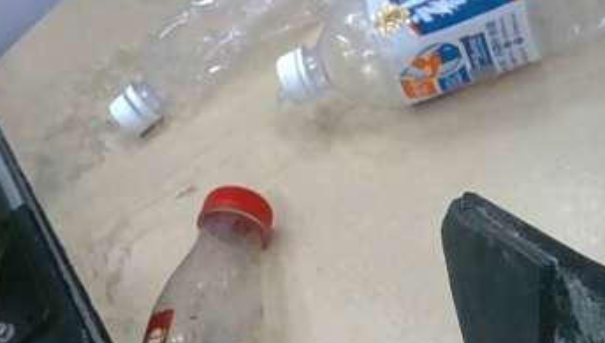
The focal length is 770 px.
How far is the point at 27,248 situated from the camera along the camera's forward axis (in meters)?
0.547

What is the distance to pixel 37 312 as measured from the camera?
506 mm

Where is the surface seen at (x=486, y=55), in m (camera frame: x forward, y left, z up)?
(0.433, -0.096, 0.061)

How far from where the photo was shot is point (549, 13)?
0.428 metres

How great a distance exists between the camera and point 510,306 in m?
0.111

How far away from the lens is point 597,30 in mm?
436

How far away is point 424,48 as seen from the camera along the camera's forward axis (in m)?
0.427

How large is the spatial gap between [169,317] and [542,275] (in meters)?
0.318

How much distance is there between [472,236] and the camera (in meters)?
0.127

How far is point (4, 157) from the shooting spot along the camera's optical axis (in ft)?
2.012

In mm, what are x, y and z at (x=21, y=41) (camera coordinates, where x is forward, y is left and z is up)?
(731, 274, 127)

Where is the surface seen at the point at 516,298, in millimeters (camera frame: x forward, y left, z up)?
(109, -29, -18)

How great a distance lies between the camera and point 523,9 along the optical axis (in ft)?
1.382
